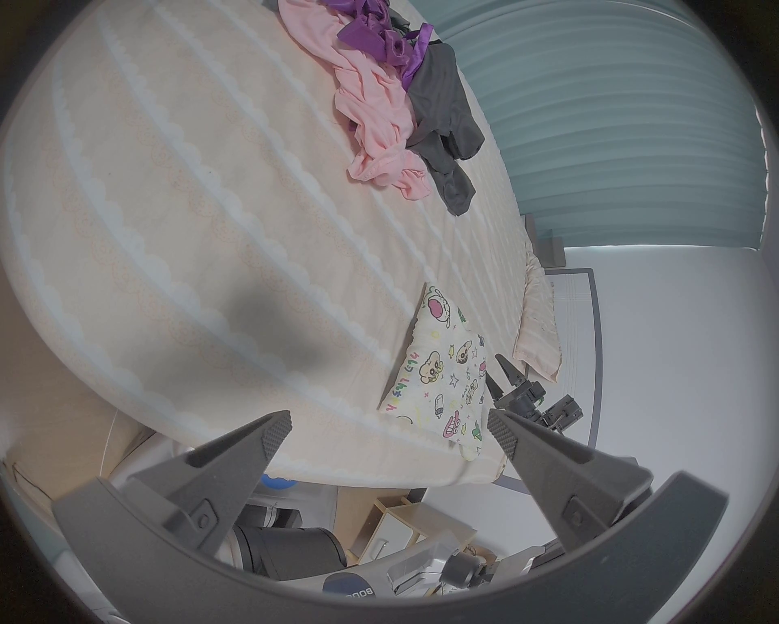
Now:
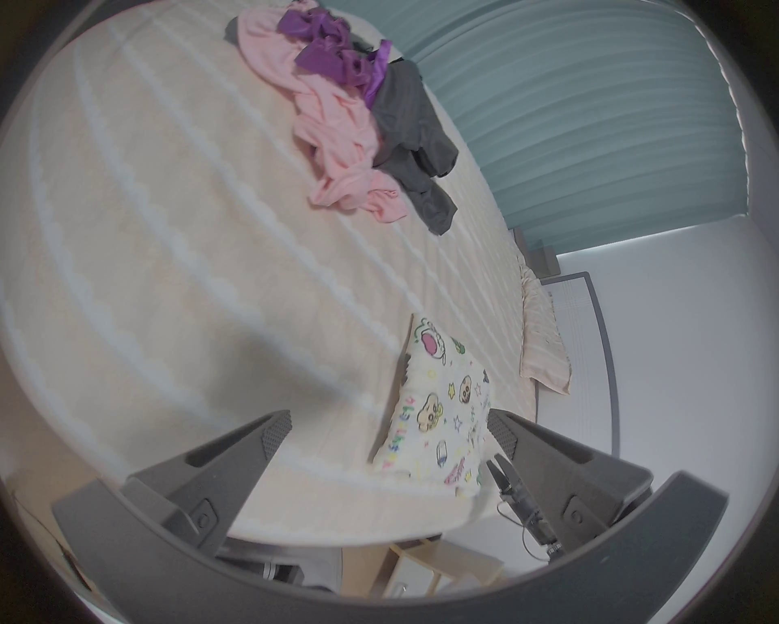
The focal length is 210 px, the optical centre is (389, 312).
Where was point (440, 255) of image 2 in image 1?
[456, 235]
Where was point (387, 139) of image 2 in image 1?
[422, 124]
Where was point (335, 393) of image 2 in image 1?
[361, 347]
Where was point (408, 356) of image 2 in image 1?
[417, 318]
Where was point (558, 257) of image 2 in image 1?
[565, 249]
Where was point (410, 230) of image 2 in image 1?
[431, 208]
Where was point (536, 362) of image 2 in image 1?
[529, 347]
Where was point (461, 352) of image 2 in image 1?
[464, 321]
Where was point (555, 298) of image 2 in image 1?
[556, 289]
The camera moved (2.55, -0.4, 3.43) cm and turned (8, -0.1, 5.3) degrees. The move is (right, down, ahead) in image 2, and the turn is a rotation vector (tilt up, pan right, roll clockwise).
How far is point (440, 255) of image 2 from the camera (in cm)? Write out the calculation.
In image 1: (456, 235)
Lens distortion: small
Without the rotation = (456, 235) rotated by (-8, 0.1, -5.3) degrees = (448, 261)
Shift in x = 448 - 440 = 8 px, too small to triangulate
Estimated depth ≈ 38.8 cm
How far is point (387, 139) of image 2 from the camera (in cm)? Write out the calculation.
In image 1: (422, 124)
Lens distortion: too large to triangulate
Estimated depth ≈ 21.4 cm
